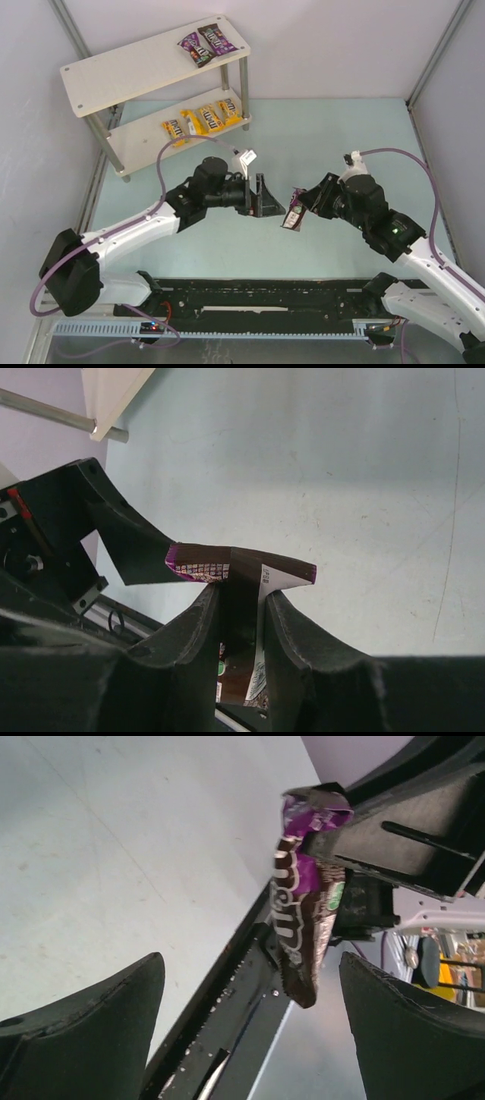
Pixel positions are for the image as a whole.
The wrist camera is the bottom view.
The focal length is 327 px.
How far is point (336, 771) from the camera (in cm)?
65.3
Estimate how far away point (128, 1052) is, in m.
0.10
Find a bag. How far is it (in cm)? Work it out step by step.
Position in the image: (302, 918)
Endpoints: (293, 1000), (319, 790)
Span in pixels = √((319 − 293)² + (1000 − 790)²) = 212 px
Actual span ≈ 10.5 cm
Distance = focal length × actual span ÷ span in pixels = 327 × 10.5 ÷ 212 = 16.2 cm
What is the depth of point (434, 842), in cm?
15.6
